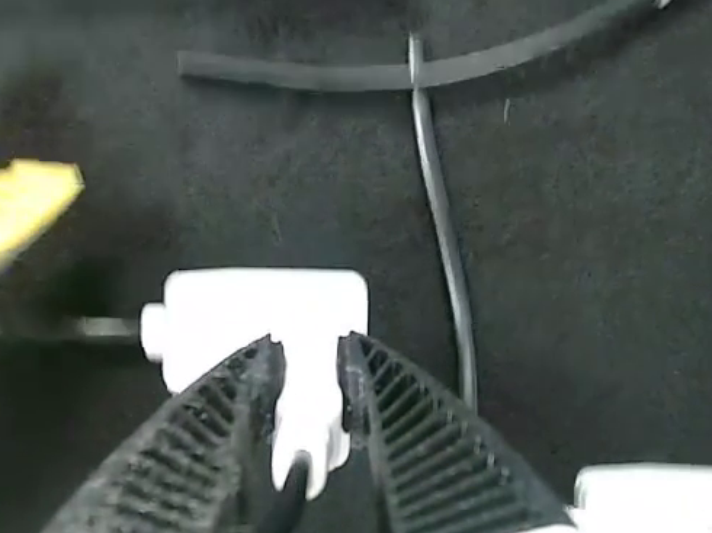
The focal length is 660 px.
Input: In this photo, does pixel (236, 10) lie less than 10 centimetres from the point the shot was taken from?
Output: no
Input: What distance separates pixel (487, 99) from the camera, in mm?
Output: 178 millimetres
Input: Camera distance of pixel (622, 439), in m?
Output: 0.171 metres
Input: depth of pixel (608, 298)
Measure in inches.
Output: 6.8 inches
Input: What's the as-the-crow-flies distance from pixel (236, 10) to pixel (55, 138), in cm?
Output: 6.0 centimetres
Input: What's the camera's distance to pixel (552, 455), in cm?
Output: 17.1 centimetres
